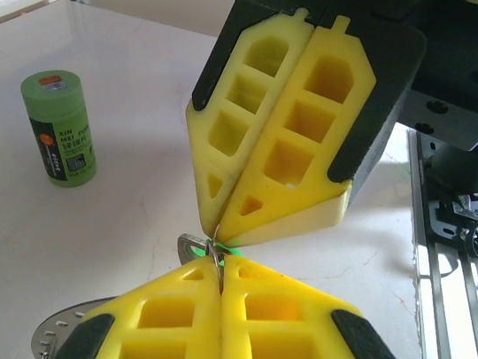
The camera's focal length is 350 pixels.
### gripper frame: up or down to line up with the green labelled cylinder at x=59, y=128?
down

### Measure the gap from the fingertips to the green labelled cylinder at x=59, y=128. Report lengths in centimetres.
25.9

